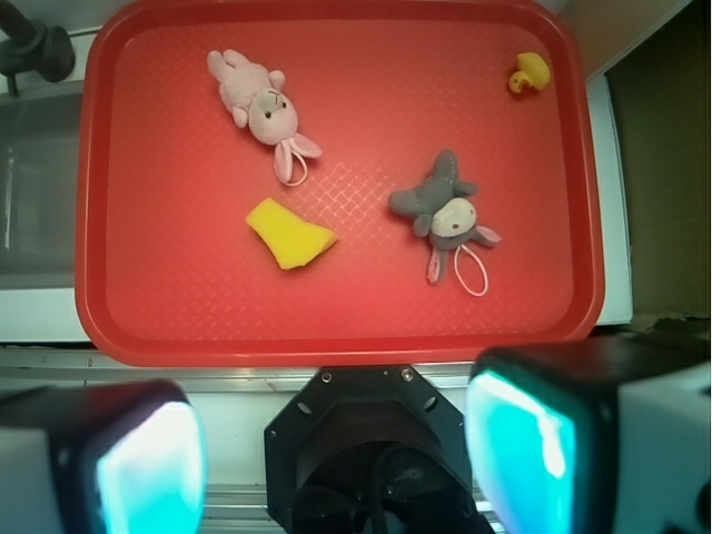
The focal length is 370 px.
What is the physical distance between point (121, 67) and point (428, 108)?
0.260m

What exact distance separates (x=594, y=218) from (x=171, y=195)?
33.8cm

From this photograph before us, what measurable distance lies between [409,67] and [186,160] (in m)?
0.198

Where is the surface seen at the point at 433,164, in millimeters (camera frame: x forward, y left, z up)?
(293, -77, 87)

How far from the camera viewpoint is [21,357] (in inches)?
11.15

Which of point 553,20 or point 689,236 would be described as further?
point 553,20

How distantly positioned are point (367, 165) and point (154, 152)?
0.565 feet

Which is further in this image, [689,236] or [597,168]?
[597,168]

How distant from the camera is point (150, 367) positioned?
0.274 metres

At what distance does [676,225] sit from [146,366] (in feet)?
1.376

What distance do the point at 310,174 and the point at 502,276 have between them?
17.2 centimetres

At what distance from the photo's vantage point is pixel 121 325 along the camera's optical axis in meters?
0.282

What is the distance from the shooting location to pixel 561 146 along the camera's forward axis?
297mm

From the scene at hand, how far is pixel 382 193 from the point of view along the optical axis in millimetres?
291

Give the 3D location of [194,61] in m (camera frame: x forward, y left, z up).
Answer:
(0.294, 0.120, 0.175)

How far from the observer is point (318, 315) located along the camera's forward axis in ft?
0.935

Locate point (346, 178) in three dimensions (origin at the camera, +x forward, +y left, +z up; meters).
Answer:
(0.291, -0.007, 0.074)

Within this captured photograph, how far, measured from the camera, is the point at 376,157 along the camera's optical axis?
0.293 meters

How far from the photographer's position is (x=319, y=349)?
27.5cm

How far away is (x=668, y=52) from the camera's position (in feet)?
0.798
